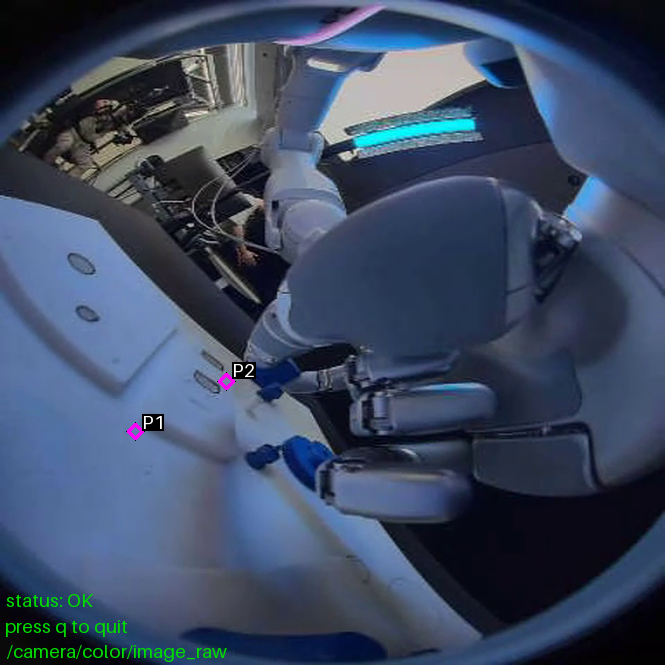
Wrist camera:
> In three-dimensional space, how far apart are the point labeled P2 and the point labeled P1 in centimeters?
9.9
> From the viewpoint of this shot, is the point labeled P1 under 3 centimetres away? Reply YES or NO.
NO
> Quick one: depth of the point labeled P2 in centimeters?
16.3
